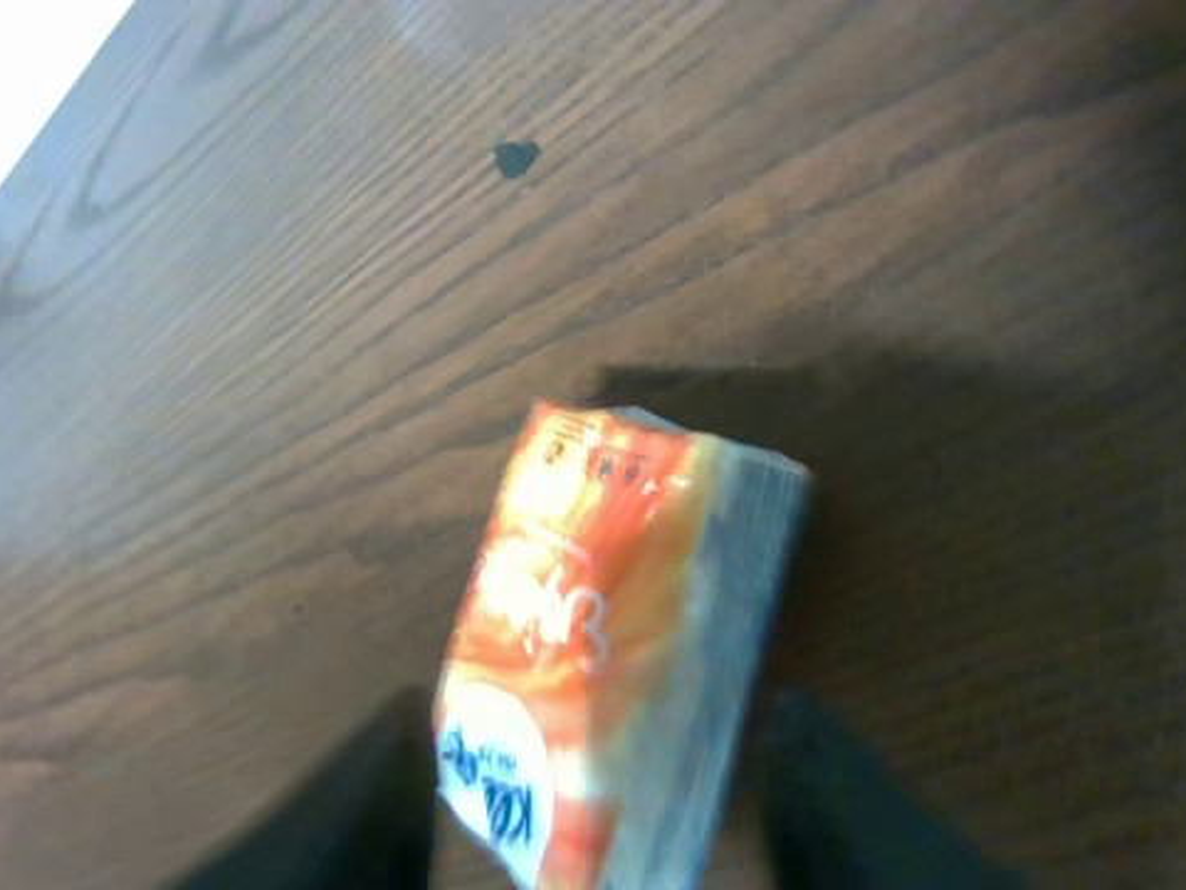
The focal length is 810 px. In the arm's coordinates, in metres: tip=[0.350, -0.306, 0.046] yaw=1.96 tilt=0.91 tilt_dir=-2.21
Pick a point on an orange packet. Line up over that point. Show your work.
Orange packet: at (604, 651)
Spot straight below the gripper: (587, 729)
Error right in the image ≈ 0.002 m
Error up in the image ≈ 0.009 m
Image right, in the arm's axes = (cos(yaw), sin(yaw)) = (cos(1.96), sin(1.96)) = (-0.379, 0.925)
Image up, in the arm's axes = (-sin(yaw), cos(yaw)) = (-0.925, -0.379)
Move = error right · image right + error up · image up = 0.002 · (-0.379, 0.925) + 0.009 · (-0.925, -0.379) = (-0.009, -0.002) m
Target = tip + move = (0.350, -0.306) + (-0.009, -0.002) = (0.341, -0.308) m
Length of the move = √((-0.009)² + (-0.002)²) = 0.009 m
Already lined up (within 0.02 m)? 0.009 < 0.02, so yes
